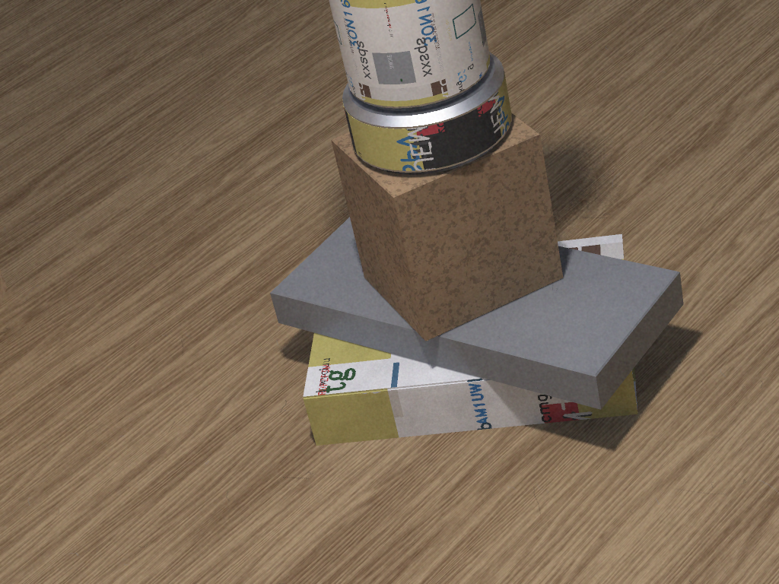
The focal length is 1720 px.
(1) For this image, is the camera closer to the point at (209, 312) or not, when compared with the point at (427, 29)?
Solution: no
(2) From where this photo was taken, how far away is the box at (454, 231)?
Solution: 89.5 cm
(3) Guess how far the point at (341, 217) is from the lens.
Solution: 114.8 cm
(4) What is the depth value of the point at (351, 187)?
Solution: 92.8 cm
